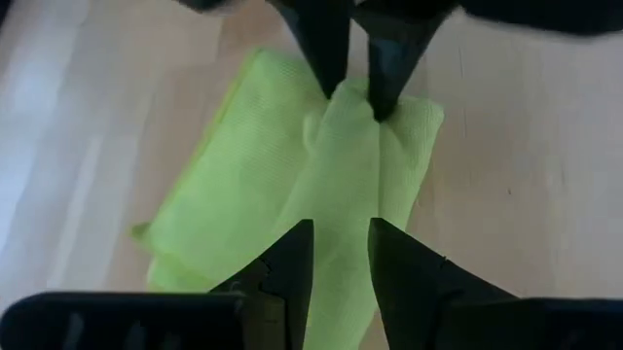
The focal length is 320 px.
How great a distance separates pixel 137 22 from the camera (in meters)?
0.265

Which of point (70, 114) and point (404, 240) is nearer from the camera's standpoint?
point (404, 240)

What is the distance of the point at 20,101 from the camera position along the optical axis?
0.882 ft

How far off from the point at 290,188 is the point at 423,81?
0.100 m

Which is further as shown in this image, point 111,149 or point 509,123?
point 111,149

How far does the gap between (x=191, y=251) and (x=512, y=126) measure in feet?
0.623

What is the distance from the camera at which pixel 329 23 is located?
154 millimetres

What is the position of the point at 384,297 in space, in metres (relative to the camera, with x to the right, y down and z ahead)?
(0.020, 0.034, 0.089)

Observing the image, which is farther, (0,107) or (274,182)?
(0,107)

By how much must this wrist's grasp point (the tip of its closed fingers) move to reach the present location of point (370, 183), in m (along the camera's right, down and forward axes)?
(0.017, -0.017, 0.045)

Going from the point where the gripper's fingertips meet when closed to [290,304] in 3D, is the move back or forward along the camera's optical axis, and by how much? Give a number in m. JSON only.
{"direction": "back", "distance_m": 0.049}

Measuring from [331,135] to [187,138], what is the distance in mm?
108

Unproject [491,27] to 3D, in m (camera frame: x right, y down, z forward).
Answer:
(0.104, -0.089, 0.184)

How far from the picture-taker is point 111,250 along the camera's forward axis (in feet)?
0.653

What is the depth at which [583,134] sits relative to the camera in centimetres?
15.4

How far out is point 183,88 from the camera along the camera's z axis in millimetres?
228

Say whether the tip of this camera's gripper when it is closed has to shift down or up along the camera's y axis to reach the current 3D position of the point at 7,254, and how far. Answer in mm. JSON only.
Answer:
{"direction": "down", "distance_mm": 34}

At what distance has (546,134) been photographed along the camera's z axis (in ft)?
0.517

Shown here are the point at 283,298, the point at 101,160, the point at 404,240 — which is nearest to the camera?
the point at 283,298

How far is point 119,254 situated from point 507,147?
0.767 ft

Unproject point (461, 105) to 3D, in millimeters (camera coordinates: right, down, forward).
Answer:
(82, -40, 173)

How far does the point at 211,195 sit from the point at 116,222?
0.233 feet

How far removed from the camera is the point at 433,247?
15.4 cm

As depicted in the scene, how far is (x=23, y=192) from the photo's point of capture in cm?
23.4

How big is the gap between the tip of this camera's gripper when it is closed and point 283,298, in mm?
56

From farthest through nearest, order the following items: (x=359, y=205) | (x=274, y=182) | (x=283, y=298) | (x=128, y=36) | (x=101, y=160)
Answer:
(x=128, y=36)
(x=101, y=160)
(x=274, y=182)
(x=359, y=205)
(x=283, y=298)

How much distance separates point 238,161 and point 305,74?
6.9 centimetres
